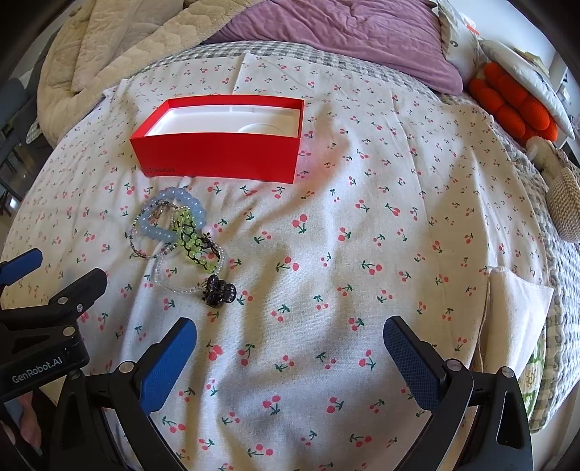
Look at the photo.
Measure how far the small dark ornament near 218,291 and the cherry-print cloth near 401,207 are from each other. 20.4 cm
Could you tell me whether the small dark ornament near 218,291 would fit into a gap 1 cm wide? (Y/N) N
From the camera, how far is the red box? 18.2 cm
